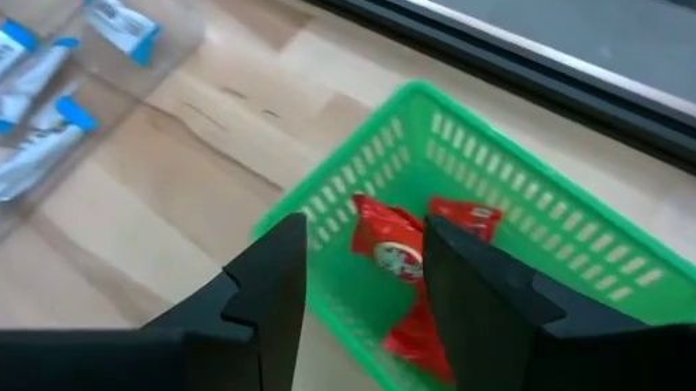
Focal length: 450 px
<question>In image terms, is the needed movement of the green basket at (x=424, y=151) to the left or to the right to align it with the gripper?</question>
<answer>left</answer>
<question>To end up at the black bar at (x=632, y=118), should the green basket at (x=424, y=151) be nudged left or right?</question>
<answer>right</answer>
